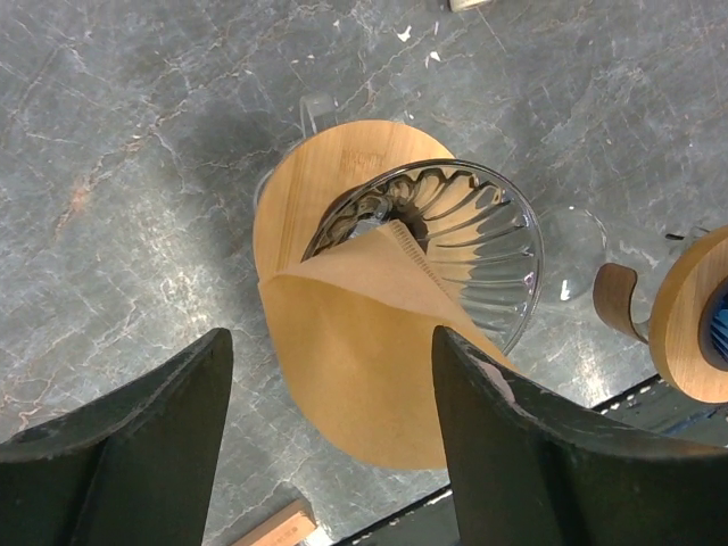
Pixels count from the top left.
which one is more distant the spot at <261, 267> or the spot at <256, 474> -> The spot at <256, 474> is further away.
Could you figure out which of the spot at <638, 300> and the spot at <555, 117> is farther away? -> The spot at <555, 117> is the more distant one.
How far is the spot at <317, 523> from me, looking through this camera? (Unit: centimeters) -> I'd estimate 40.0 cm.
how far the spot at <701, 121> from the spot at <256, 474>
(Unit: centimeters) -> Roughly 45.3 cm.
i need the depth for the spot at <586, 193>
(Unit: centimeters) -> 39.6 cm.
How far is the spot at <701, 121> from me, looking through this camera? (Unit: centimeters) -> The depth is 41.1 cm.
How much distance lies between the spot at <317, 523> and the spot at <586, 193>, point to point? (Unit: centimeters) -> approx 34.2 cm
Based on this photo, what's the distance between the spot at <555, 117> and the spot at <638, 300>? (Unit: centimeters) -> Roughly 15.5 cm.
